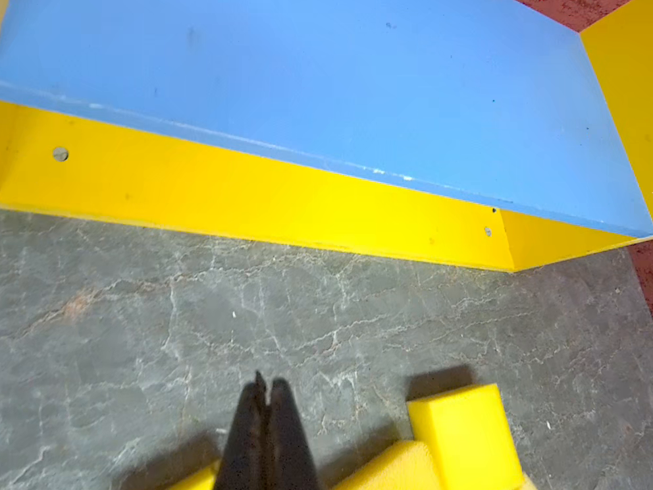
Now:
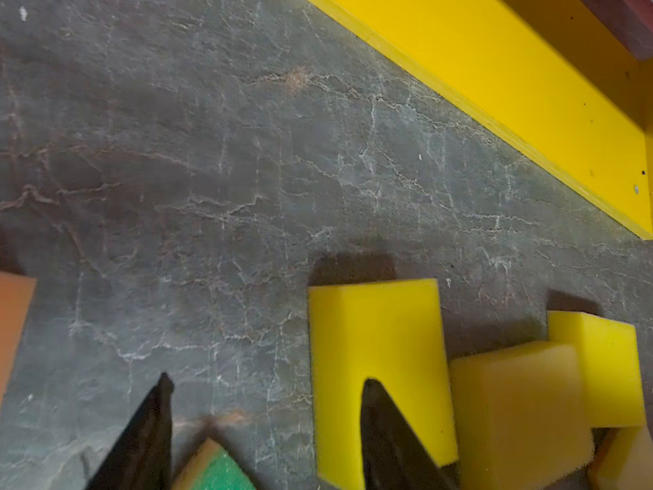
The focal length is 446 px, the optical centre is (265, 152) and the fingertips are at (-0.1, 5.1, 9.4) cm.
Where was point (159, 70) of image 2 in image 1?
out of view
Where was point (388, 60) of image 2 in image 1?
[184, 234]
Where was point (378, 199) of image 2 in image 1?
[189, 382]
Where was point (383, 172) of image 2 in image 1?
[192, 352]
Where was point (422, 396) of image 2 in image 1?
out of view
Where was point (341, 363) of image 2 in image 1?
out of view
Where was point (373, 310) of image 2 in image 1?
out of view
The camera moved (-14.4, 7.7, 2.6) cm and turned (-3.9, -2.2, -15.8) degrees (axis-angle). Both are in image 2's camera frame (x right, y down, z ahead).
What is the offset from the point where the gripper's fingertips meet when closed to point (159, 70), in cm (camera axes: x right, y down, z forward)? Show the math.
In image 1: out of view, so can't triangulate
Depth ≈ 22.0 cm
Right of the camera ≈ -5.2 cm
Down from the camera ≈ -3.8 cm
Offset = (right, down, depth) - fingertips = (-5.2, -3.8, 22.0) - (-0.1, 5.1, 9.4) = (-5.1, -8.9, 12.6) cm
Would the fingertips close on that exact spot? no
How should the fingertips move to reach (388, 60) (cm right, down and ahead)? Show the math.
In image 1: (184, 234)
Lens distortion: small
Corrected for the turn = (184, 234) rotated by (3.9, 2.2, 15.8) degrees = (187, 181)
Shift in x = 187 - 388 = -201 px
Pixels from centre = 187 - 265 = -78 px
Depth = (focal length · move right - pixels from centre · move ahead) / shift = (446 · (-14.4) - (-78) · 2.6) / (-201) = (-6422.4 - (-202.8)) / (-201) = -6219.6 / (-201) = 30.9 cm
Right of the camera ≈ 8.5 cm
Down from the camera ≈ -6.0 cm
Offset = (right, down, depth) - fingertips = (8.5, -6.0, 30.9) - (-0.1, 5.1, 9.4) = (8.6, -11.1, 21.5) cm
Would the fingertips close on that exact spot? no
